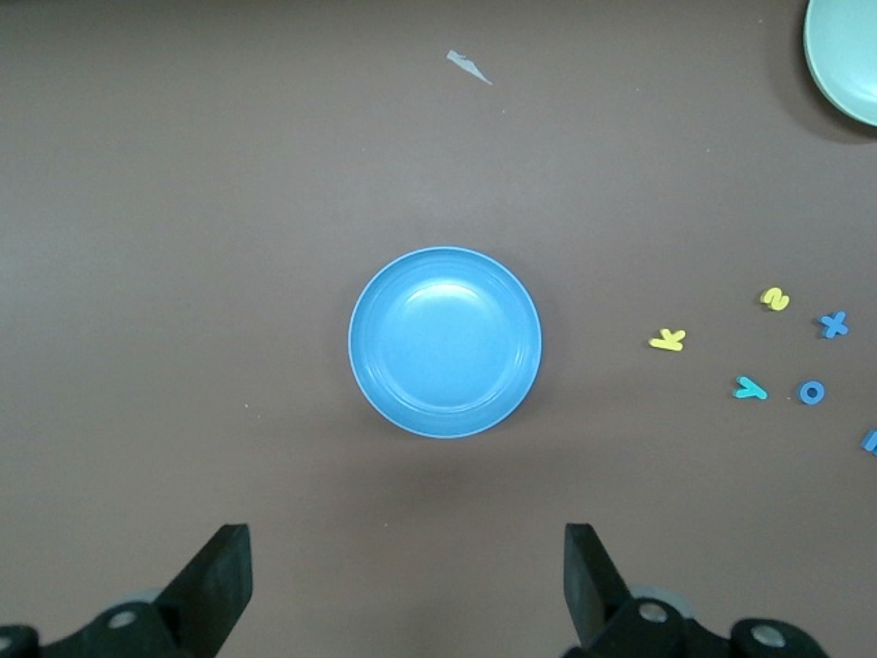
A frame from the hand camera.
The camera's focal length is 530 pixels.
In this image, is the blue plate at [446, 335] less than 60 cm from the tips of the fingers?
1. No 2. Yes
2
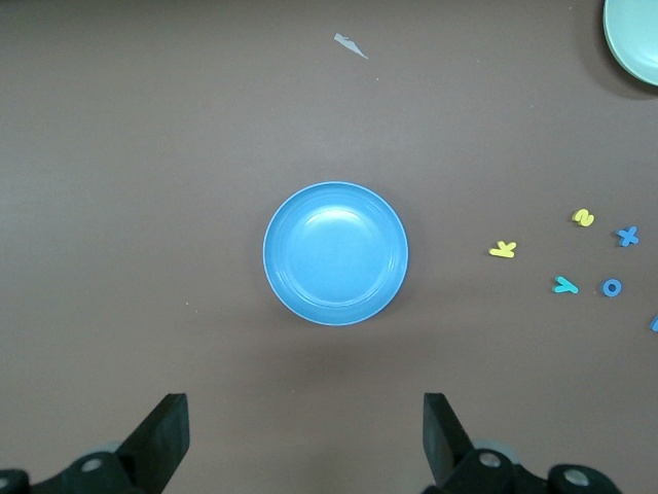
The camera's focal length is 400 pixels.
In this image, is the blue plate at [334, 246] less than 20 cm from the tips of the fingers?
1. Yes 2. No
2
